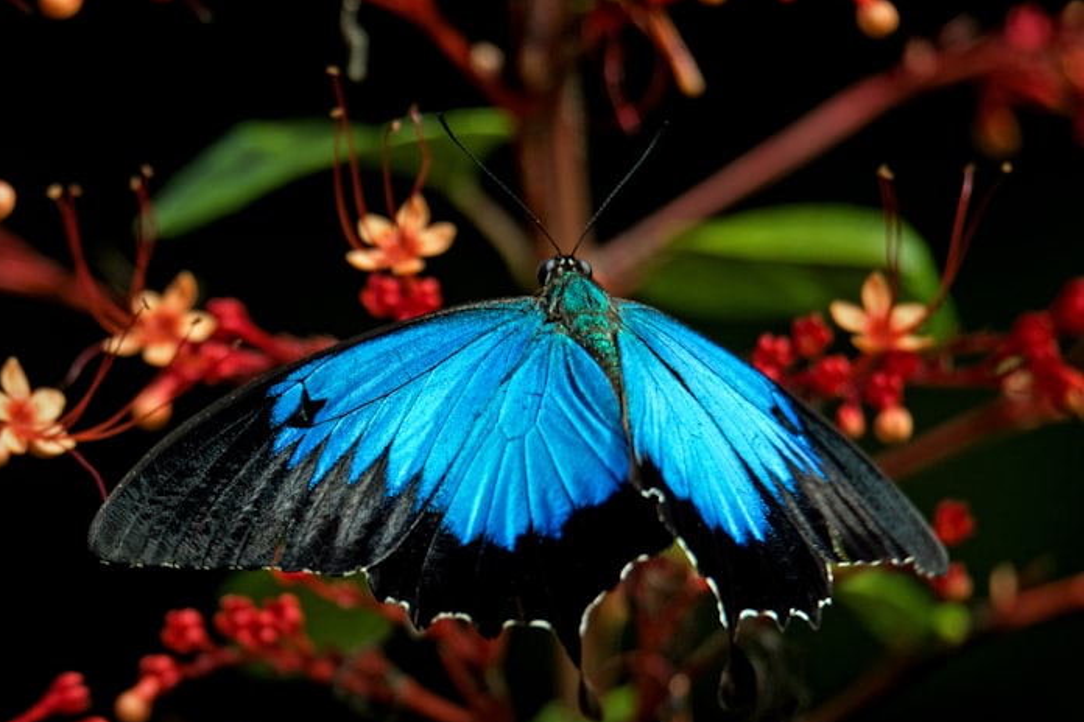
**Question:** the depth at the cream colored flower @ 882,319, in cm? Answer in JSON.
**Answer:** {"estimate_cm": 35.6}

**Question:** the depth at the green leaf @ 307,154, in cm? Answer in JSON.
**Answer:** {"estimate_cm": 38.7}

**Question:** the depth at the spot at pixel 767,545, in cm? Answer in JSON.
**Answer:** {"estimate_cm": 33.3}

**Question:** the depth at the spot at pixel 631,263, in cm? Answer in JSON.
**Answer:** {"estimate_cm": 40.7}

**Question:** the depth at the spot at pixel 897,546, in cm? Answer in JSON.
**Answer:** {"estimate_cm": 33.3}

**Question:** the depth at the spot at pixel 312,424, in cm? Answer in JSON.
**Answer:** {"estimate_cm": 32.9}

